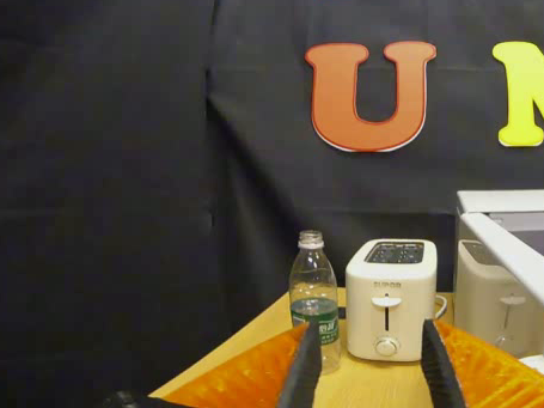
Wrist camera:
Question: Is the surface at (321,42) set back farther from the camera than the surface at (254,359)?
Answer: yes

Question: Is the surface at (475,396) set back farther from the camera than the surface at (144,390)?
Answer: no

Question: What's the z-distance of the surface at (367,229) from the camera, in cm? Round it. Number only.
Answer: 84

Question: Range to the surface at (312,165), in cm? Round it. Number only.
Answer: 85

Question: Find the depth of the surface at (374,104). Give it in cm. Round it. Number only.
Answer: 81

Question: Estimate the true distance between the surface at (312,165) and the surface at (144,390). Give it in cm. Round it. Number only.
Answer: 73

Question: how far away is the surface at (374,104) from the surface at (321,42)
Give it in cm. Round it. Number only.
Answer: 23

